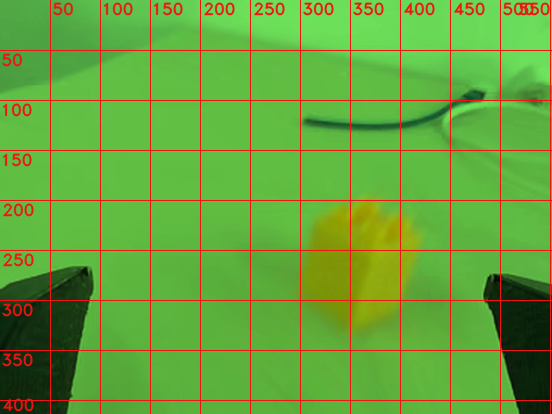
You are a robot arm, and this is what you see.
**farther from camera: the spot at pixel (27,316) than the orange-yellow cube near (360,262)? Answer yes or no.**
No.

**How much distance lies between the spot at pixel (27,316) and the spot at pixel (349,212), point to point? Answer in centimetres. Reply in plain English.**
Just about 17.9 cm.

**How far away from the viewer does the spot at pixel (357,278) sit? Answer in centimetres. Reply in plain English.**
Looks like 22.7 cm.

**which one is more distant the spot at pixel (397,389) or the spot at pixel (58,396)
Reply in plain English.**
The spot at pixel (397,389) sits farther back.

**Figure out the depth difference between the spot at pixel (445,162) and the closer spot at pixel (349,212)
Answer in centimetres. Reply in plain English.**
17.8 cm behind.

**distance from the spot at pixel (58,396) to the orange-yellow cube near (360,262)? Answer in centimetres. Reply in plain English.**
About 15.8 cm, straight-line.

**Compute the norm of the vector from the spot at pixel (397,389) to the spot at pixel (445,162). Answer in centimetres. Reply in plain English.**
My estimate is 24.8 cm.

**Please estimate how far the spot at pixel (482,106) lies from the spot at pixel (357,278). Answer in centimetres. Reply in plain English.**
Best guess: 37.9 cm.

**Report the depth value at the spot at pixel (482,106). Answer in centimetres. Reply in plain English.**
It's 55.1 cm away.

